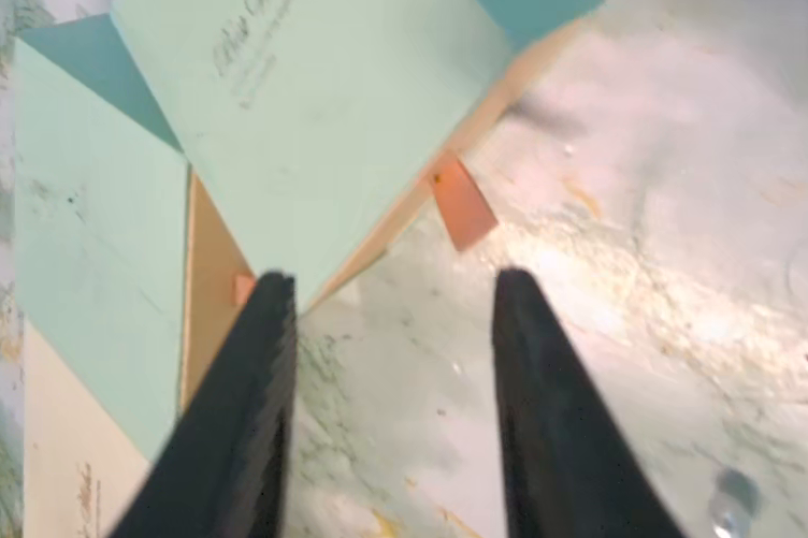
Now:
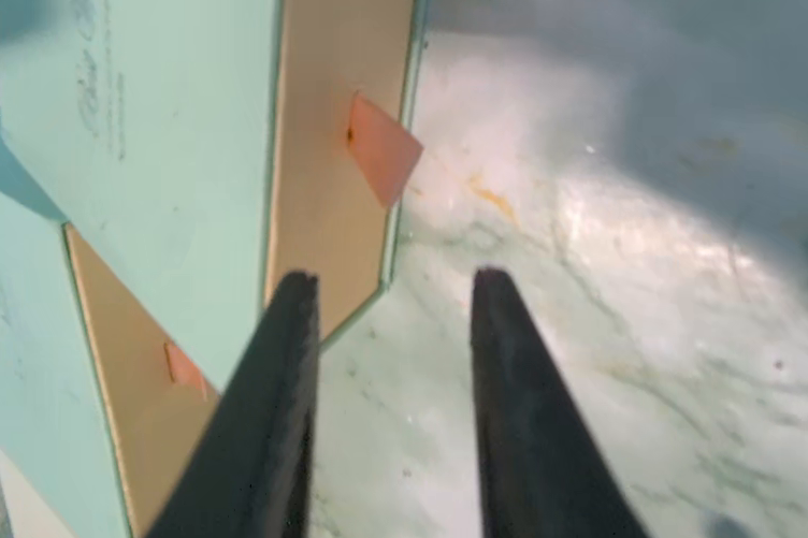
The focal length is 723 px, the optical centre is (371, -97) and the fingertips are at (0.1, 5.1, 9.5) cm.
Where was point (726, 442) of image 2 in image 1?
[750, 413]
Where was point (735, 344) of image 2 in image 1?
[774, 337]
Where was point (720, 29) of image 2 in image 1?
out of view
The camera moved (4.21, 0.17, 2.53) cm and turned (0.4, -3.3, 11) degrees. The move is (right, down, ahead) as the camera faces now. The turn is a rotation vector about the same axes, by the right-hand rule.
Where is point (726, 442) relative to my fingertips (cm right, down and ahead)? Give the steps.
In image 1: (750, 413)
Lens distortion: small
With the camera's turn undone = (750, 413) rotated by (-0.4, 3.3, -11) degrees = (903, 350)
Shift in x = 903 − 726 = 177 px
Pixels from centre = 903 − 371 = 532 px
Depth = (focal length × move right − pixels from centre × move ahead) ÷ shift = (723 × 4.21 − 532 × 2.53) ÷ 177 = (3043.83 − 1345.96) ÷ 177 = 1697.87 ÷ 177 = 9.6 cm
Right of the camera ≈ 4.7 cm
Down from the camera ≈ 6.7 cm
Offset = (right, down, depth) − fingertips = (4.7, 6.7, 9.6) − (0.1, 5.1, 9.5) = (4.6, 1.6, 0.1) cm
Is that point where the fingertips would close? maybe
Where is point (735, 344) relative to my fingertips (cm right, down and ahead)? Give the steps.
In image 1: (774, 337)
Lens distortion: small
With the camera's turn undone = (774, 337) rotated by (-0.4, 3.3, -11) degrees = (912, 268)
Shift in x = 912 − 735 = 177 px
Pixels from centre = 912 − 371 = 541 px
Depth = (focal length × move right − pixels from centre × move ahead) ÷ shift = (723 × 4.21 − 541 × 2.53) ÷ 177 = (3043.83 − 1368.73) ÷ 177 = 1675.1 ÷ 177 = 9.5 cm
Right of the camera ≈ 4.7 cm
Down from the camera ≈ 5.4 cm
Offset = (right, down, depth) − fingertips = (4.7, 5.4, 9.5) − (0.1, 5.1, 9.5) = (4.6, 0.3, 0.0) cm
Is that point where the fingertips would close? maybe
